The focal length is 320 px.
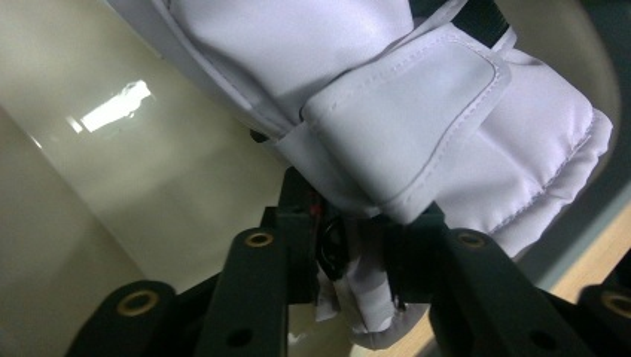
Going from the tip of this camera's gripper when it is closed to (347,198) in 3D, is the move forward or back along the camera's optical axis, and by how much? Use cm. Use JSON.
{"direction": "back", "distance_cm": 3.7}

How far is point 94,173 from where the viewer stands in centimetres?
13.3

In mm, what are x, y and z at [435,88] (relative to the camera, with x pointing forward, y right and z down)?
(76, 29, -21)

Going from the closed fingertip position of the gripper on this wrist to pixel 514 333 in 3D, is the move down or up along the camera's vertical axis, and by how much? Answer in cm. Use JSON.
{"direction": "down", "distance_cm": 1.7}

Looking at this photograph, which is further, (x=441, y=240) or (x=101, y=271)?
(x=101, y=271)

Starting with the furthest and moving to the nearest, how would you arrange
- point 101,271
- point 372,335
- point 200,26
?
point 101,271 > point 372,335 > point 200,26

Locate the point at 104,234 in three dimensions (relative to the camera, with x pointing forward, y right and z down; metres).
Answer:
(0.133, -0.087, 0.023)

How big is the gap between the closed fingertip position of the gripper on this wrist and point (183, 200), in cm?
7.5

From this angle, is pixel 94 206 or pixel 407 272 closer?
pixel 407 272

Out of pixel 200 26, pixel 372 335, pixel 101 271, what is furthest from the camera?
pixel 101 271

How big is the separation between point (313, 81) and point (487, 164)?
5.5 centimetres

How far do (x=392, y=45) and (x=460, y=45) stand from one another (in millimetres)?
20

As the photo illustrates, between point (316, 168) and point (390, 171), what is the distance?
17 millimetres

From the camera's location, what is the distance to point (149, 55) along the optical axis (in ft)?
0.46

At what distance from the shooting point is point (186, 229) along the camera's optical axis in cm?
14.2

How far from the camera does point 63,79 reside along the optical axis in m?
0.13

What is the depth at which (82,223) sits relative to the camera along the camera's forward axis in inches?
5.08

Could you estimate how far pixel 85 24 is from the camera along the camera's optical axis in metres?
0.14

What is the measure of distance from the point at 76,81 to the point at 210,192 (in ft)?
0.23

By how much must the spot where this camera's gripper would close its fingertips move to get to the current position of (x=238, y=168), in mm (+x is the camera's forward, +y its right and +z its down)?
(37, -46, -11)

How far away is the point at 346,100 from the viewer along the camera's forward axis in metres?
0.07

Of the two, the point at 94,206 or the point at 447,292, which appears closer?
the point at 447,292

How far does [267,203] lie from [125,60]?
0.09m

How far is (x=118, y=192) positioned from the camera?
13.5 centimetres

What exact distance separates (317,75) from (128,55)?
0.11 meters

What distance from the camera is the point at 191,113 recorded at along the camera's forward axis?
0.14 m

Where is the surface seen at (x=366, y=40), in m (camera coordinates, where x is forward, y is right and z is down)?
(0.074, 0.012, -0.032)
